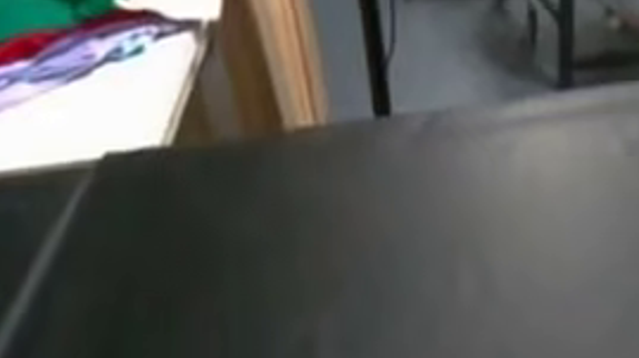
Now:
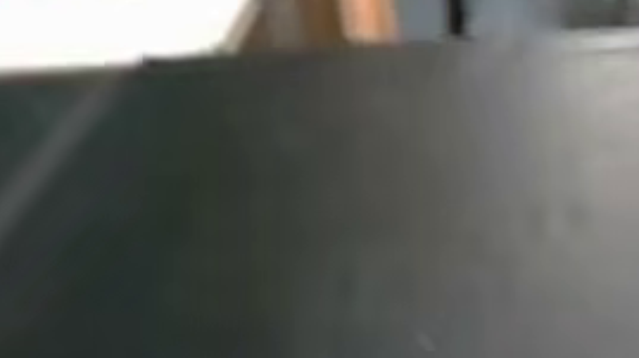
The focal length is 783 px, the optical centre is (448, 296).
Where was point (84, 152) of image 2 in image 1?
[78, 250]
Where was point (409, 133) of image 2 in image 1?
[346, 211]
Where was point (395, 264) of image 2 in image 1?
[346, 323]
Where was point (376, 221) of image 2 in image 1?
[328, 289]
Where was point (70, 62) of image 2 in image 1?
[46, 166]
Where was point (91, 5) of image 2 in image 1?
[53, 108]
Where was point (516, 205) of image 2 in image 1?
[435, 265]
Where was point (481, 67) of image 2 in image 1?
[399, 146]
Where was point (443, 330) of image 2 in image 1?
out of view
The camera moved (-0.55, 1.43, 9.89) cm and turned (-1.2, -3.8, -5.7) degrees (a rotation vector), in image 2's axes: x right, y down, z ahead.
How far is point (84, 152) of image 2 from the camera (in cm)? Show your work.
Match in image 1: (78, 250)
Lens distortion: small
Corrected for the turn = (78, 250) rotated by (1.2, 3.8, 5.7) degrees = (146, 202)
Disparity in x = 146 - 84 = 62 px
Pixels from centre = 146 - 448 = -302 px
Depth = (focal length × move right - pixels from centre × move ahead) / disparity = (783 × (-0.55) - (-302) × 9.89) / 62 = (-430.65 - (-2986.78)) / 62 = 2556.13 / 62 = 41.2 cm
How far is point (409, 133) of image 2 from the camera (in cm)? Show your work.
Match in image 1: (346, 211)
Lens distortion: small
Corrected for the turn = (346, 211) rotated by (1.2, 3.8, 5.7) degrees = (408, 188)
Disparity in y = 188 - 133 = 55 px
Pixels from centre = 188 - 296 = -108 px
Depth = (focal length × move down - pixels from centre × move ahead) / disparity = (783 × 1.43 - (-108) × 9.89) / 55 = (1119.69 - (-1068.12)) / 55 = 2187.81 / 55 = 39.8 cm
